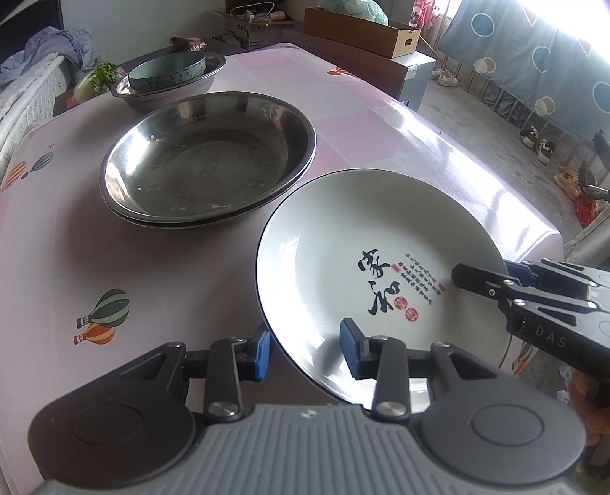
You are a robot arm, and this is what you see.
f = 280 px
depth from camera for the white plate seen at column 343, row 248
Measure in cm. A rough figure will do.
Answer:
The camera is 20 cm from the white plate seen at column 343, row 248.
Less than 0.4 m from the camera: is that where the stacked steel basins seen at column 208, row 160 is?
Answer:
yes
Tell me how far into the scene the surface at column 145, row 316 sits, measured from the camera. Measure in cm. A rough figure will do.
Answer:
The surface at column 145, row 316 sits about 17 cm away.
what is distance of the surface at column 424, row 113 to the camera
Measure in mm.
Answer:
The surface at column 424, row 113 sits about 1423 mm away.
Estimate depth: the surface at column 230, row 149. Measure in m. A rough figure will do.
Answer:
Around 0.27 m.
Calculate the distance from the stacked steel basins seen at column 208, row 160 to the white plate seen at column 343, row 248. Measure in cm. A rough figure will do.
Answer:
About 16 cm, straight-line.
